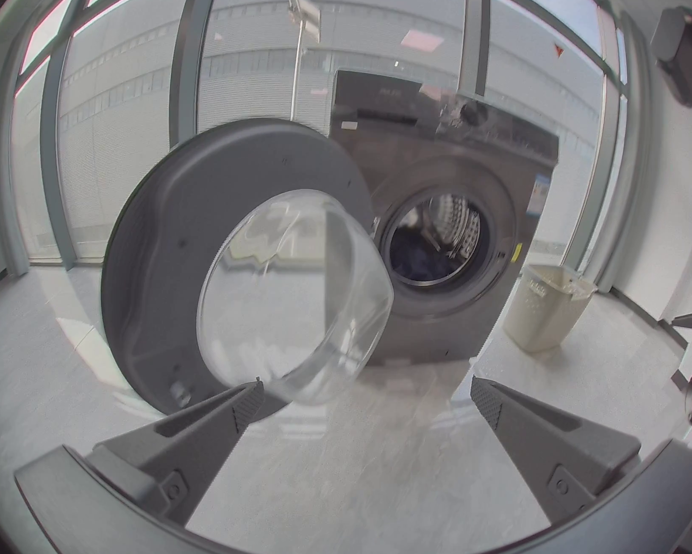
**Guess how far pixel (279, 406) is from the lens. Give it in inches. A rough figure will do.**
Estimated at 14 inches.

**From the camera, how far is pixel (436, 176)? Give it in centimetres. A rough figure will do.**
The depth is 43 centimetres.

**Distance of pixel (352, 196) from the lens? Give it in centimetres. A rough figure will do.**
The depth is 33 centimetres.

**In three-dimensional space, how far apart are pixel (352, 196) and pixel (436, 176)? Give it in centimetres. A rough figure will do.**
Roughly 23 centimetres in a straight line.

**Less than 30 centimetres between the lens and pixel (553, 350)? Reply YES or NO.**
NO

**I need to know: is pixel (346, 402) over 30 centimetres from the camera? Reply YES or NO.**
YES

